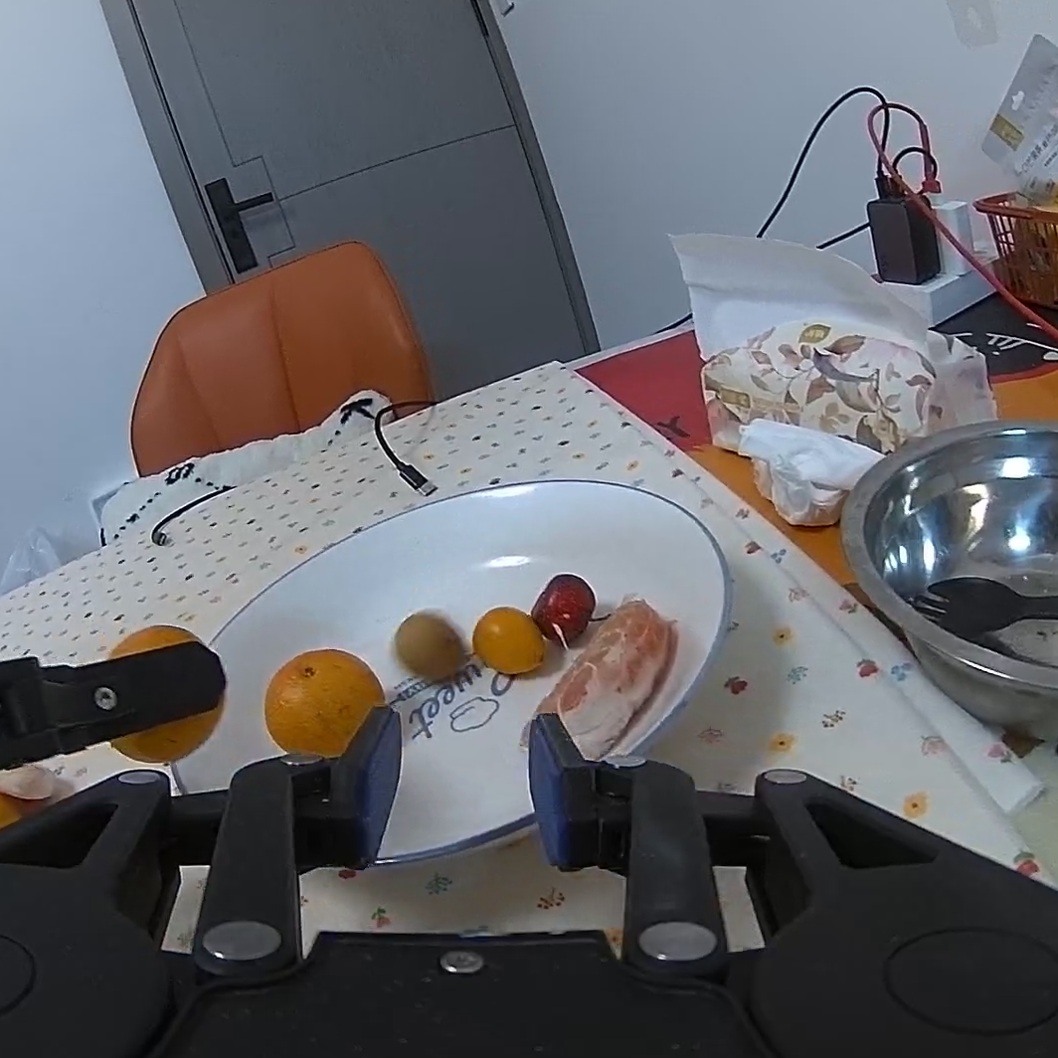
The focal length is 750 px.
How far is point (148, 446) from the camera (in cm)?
101.7
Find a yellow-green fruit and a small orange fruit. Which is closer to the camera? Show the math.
Yellow-green fruit: pixel (432, 649), depth ≈ 27.8 cm
Small orange fruit: pixel (321, 694), depth ≈ 25.0 cm
Compare the depths: 25.0 < 27.8
Answer: small orange fruit
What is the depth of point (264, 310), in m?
1.01
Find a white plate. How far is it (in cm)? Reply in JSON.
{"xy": [465, 555], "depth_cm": 33.6}
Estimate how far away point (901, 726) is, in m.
0.19
